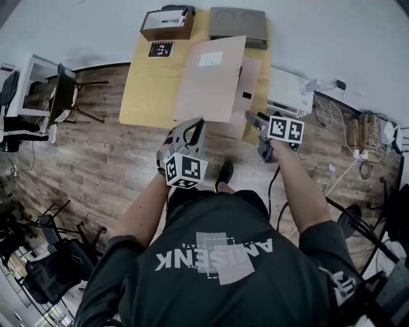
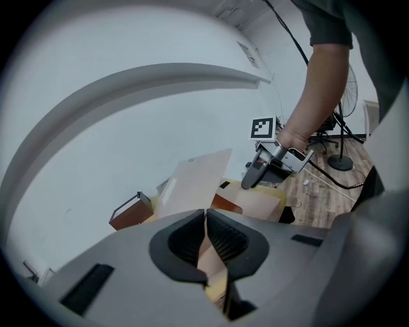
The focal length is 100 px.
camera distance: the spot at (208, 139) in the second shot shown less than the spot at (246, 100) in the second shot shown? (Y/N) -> Y.
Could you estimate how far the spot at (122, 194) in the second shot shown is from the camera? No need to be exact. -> About 465 millimetres from the camera.
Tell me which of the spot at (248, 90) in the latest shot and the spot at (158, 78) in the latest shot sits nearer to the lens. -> The nearer one is the spot at (158, 78) in the latest shot.
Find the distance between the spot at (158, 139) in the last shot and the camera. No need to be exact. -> About 581 millimetres.
